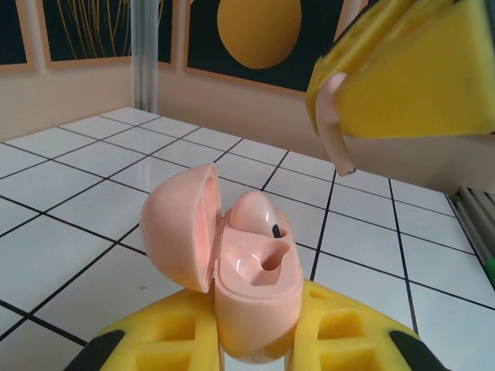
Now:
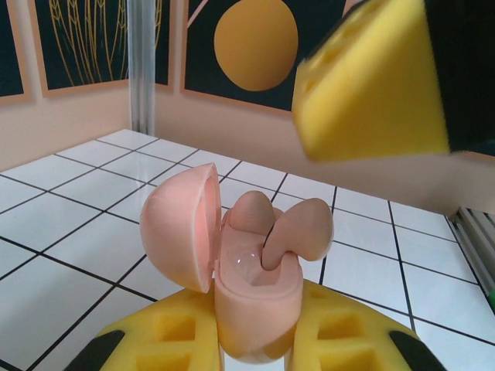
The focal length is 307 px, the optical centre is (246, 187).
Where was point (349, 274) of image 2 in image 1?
[347, 242]
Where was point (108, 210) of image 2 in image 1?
[110, 178]
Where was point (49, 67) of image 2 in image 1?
[52, 38]
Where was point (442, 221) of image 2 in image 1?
[442, 198]
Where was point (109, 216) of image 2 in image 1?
[111, 183]
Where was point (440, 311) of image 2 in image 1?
[436, 276]
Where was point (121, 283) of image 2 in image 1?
[121, 241]
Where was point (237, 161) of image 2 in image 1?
[239, 138]
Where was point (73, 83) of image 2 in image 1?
[76, 56]
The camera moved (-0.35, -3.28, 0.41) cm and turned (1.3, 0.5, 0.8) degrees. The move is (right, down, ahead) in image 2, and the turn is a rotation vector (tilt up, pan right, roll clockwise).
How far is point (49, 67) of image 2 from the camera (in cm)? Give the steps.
Match in image 1: (52, 38)
Lens distortion: small
Without the rotation = (52, 38) rotated by (-1.3, -0.5, -0.8) degrees = (48, 48)
Shift in y = 48 - 67 = -19 px
Pixels from centre = 48 - 187 = -139 px
Depth = (focal length * move down - pixels from centre * move ahead) / shift = (307 * (-3.28) - (-139) * 0.41) / (-19) = (-1006.96 - (-56.99)) / (-19) = -949.97 / (-19) = 50.0 cm
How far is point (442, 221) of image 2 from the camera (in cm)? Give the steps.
Match in image 1: (442, 198)
Lens distortion: small
Without the rotation = (442, 198) rotated by (-1.3, -0.5, -0.8) degrees = (439, 202)
Shift in y = 202 - 221 = -19 px
Pixels from centre = 202 - 187 = 15 px
Depth = (focal length * move down - pixels from centre * move ahead) / shift = (307 * (-3.28) - 15 * 0.41) / (-19) = (-1006.96 - 6.15) / (-19) = -1013.11 / (-19) = 53.3 cm
